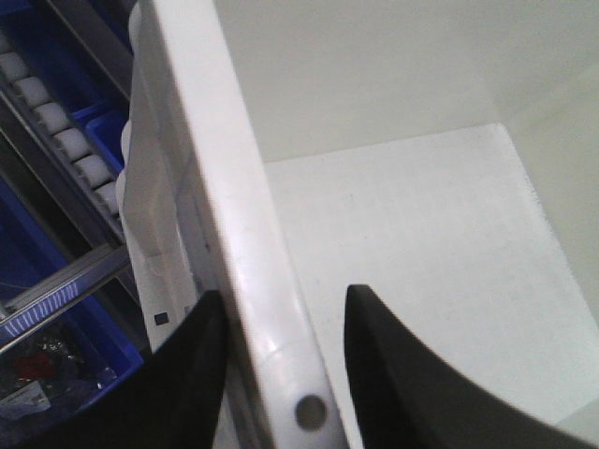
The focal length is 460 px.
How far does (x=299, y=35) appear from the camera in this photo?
8.56 inches

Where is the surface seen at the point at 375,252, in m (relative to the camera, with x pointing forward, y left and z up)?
(0.355, -0.068, -0.037)

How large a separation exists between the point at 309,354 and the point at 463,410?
31mm

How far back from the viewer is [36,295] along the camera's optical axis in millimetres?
398

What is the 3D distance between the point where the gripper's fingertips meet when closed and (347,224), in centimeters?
23.7

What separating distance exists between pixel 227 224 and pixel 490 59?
10.87 inches

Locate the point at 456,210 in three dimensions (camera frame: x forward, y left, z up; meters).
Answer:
(0.395, -0.144, -0.006)

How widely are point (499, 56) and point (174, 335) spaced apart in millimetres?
299

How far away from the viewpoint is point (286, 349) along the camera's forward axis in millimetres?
90

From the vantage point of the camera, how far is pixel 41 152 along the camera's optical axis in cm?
44.4

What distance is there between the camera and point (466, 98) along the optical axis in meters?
0.359

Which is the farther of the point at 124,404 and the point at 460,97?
the point at 460,97

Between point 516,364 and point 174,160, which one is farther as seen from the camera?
point 516,364

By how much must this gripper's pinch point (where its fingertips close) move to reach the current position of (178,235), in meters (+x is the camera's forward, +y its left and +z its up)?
(0.089, 0.050, 0.016)

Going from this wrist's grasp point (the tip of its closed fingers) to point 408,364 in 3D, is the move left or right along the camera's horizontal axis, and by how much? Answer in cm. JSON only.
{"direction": "right", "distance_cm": 2.0}

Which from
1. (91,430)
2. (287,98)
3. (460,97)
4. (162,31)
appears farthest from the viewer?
(460,97)

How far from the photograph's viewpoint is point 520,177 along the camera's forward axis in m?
0.431

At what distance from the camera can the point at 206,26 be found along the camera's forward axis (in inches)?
4.35

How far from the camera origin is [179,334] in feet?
0.294

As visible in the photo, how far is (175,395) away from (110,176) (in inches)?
17.06

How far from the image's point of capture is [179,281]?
265 mm

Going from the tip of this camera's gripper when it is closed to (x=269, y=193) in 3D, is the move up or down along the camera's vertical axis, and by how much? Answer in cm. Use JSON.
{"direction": "up", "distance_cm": 3.2}

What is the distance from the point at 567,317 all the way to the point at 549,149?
0.482 feet

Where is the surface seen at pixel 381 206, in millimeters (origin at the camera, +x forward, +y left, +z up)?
(369, -75, -2)

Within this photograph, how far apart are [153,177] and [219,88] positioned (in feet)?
0.464

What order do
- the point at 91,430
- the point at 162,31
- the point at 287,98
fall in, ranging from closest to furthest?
the point at 91,430 → the point at 162,31 → the point at 287,98

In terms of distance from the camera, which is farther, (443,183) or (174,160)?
(443,183)
